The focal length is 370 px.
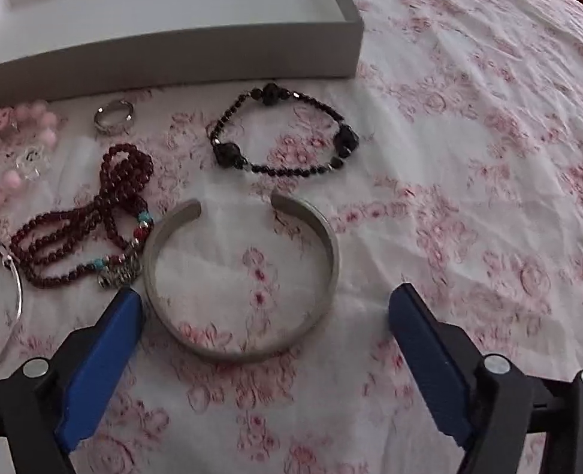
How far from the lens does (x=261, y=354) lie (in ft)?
0.365

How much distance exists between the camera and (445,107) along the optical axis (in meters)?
0.178

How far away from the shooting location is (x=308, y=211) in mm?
134

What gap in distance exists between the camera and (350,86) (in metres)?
0.181

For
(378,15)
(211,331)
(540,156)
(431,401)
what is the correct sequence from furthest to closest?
1. (378,15)
2. (540,156)
3. (211,331)
4. (431,401)

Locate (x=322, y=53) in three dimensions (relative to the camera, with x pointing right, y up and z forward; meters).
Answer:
(0.017, 0.091, 0.168)

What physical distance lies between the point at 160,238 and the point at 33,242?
0.191ft

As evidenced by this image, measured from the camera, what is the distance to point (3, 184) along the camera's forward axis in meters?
0.131

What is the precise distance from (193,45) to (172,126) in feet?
0.134

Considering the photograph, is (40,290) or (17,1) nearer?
(40,290)

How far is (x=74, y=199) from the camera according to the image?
13.8 centimetres

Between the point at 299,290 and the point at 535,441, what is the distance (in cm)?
10.8

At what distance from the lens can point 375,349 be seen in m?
0.116

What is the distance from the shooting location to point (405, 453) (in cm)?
9.8

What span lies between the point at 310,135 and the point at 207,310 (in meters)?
0.090

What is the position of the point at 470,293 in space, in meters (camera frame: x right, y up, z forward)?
(0.067, -0.023, 0.126)

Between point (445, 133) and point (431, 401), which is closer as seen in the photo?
point (431, 401)

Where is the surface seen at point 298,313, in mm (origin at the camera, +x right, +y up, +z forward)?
(2, -25, 121)

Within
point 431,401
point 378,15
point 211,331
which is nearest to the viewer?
point 431,401

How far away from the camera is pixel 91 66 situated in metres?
0.153

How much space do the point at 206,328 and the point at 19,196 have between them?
110 mm

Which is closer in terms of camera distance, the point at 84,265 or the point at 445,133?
the point at 84,265

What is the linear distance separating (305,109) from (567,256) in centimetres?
14.5
